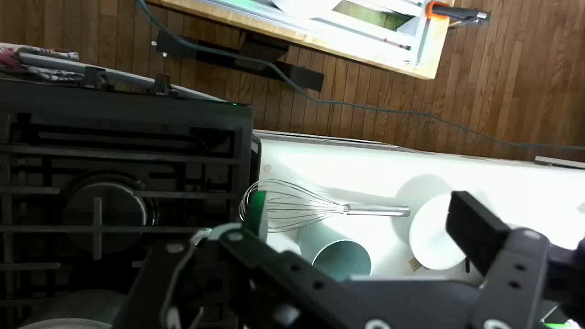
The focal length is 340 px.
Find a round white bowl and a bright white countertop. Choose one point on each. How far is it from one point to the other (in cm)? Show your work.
Round white bowl: pixel (432, 235), depth ≈ 58.6 cm
Bright white countertop: pixel (311, 160), depth ≈ 53.6 cm
Difference in the image plane ≈ 25.0 cm
Depth difference = 58.6 − 53.6 = 5.0 cm
Total distance = √(difference in the image plane² + depth difference²) = √(25.0² + 5.0²) = 25.5 cm
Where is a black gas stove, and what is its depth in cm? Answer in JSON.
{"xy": [137, 109], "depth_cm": 43.7}
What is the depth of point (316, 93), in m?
1.44
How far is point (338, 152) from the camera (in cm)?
55.0
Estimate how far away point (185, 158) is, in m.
0.46
